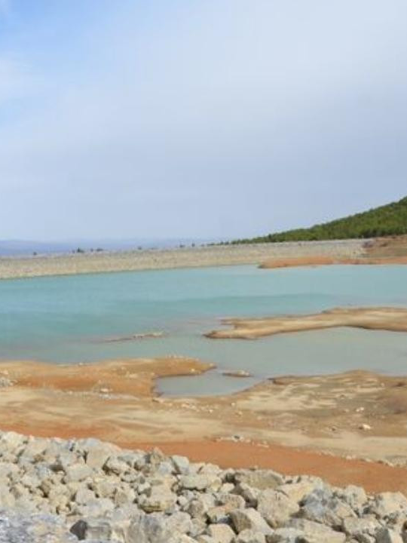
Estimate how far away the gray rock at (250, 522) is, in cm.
577.0
